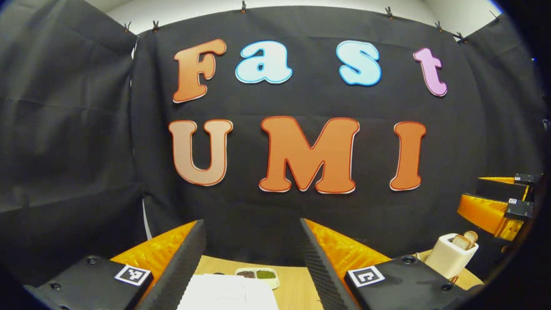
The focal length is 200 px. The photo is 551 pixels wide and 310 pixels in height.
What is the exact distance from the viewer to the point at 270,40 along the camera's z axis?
72.0 centimetres

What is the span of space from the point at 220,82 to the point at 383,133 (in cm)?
68.1

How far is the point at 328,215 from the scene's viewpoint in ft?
2.27

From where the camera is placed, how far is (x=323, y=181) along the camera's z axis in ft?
2.25

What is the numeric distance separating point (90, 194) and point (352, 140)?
102.3 cm

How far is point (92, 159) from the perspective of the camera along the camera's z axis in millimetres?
550

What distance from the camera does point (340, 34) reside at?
67.2cm

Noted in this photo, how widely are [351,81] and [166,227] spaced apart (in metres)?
1.17

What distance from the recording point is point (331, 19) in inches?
26.74

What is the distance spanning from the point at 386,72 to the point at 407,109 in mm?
182

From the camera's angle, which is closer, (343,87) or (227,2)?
(343,87)

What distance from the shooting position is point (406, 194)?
2.054 feet

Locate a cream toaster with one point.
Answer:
(450,254)

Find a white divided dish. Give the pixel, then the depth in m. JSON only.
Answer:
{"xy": [257, 275], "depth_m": 0.632}

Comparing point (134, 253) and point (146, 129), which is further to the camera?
point (146, 129)

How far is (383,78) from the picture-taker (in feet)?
2.10

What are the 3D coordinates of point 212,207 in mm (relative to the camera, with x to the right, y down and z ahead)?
(-263, 257, 791)

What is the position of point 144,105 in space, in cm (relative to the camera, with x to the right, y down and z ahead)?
(-65.8, -28.0, 82.5)

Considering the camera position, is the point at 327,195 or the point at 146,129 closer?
the point at 327,195
